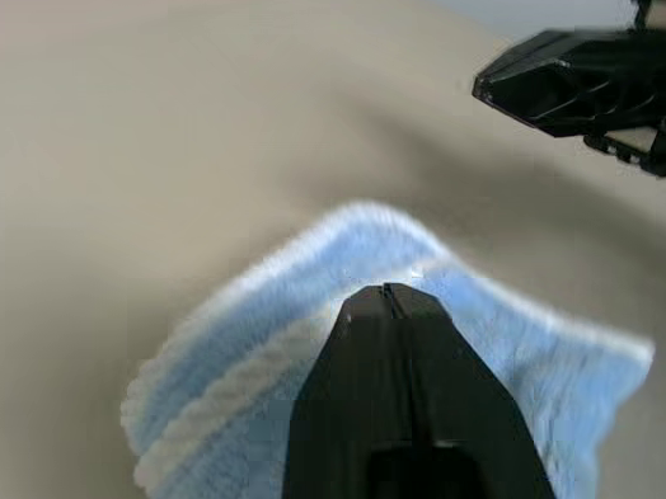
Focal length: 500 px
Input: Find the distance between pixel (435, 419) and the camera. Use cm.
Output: 6.0 centimetres
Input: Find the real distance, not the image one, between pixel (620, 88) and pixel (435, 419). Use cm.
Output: 14.2 centimetres
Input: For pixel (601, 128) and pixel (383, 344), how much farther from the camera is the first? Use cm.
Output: 9.8 centimetres
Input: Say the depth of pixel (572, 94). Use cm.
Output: 15.4 centimetres
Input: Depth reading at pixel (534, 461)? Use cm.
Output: 5.9 centimetres
